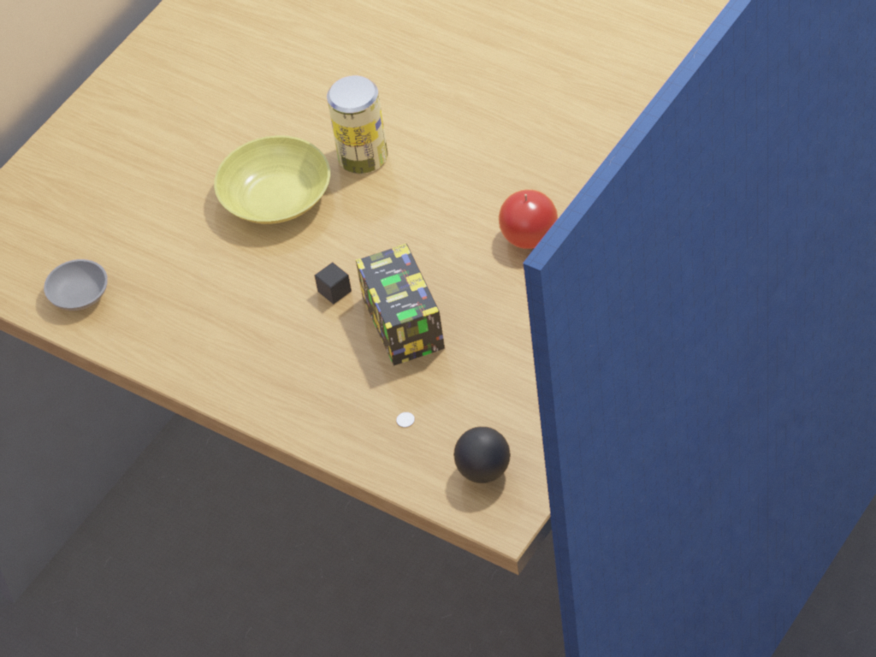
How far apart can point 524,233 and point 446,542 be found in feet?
2.77

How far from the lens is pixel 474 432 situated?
303.4 centimetres

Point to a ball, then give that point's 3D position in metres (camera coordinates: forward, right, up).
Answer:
[482, 454], at (3.018, 0.051, -0.146)

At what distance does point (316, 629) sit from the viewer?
388.1 cm

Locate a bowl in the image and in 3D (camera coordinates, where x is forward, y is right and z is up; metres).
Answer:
(76, 284), at (3.325, -0.460, 0.056)

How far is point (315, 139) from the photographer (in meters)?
3.45

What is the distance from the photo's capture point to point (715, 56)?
2.71 meters

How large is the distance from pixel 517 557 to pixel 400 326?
33.3cm

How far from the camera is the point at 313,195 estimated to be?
3.37m

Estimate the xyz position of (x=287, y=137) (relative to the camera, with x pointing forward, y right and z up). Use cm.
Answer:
(341.1, -19.7, 25.0)

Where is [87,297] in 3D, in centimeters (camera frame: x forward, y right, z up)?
(330.9, -44.4, 4.0)

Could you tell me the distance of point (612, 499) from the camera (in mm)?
2942

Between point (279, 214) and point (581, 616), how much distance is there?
0.71 meters

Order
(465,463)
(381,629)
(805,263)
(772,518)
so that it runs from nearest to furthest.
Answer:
(465,463)
(805,263)
(772,518)
(381,629)

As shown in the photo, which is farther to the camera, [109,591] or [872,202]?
[109,591]

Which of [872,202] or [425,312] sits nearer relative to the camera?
[425,312]

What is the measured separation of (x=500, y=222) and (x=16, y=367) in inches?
33.21

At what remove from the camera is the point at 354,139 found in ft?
10.99

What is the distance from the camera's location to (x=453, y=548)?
155.53 inches
